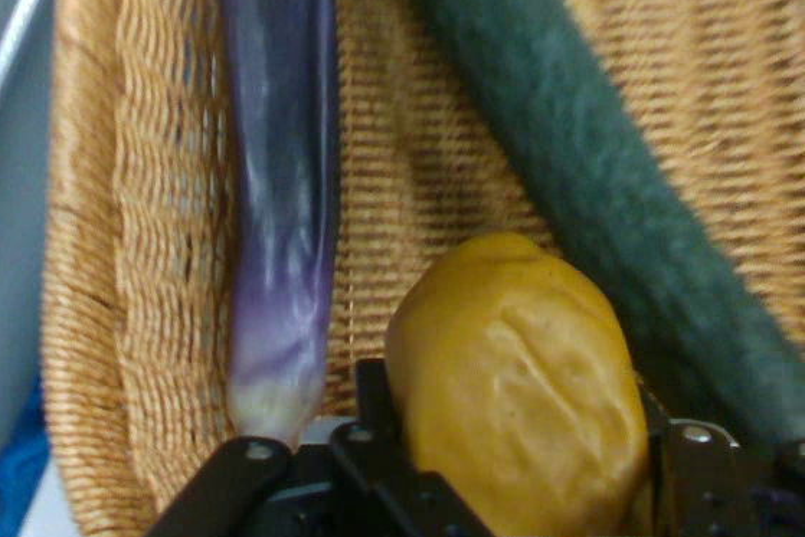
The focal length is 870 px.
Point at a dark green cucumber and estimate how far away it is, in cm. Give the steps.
Pixel: (710, 349)
Endpoints: (537, 205), (641, 137)
Size in pixels = sqrt((641 - 537)^2 + (205 - 137)^2) = 124 px
Actual size ≈ 3.2 cm
Depth = focal length * actual size / size in pixels = 870 * 3.2 / 124 = 22.5 cm
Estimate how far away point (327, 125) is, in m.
0.27
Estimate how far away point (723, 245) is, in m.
0.27
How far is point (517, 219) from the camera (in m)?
0.28
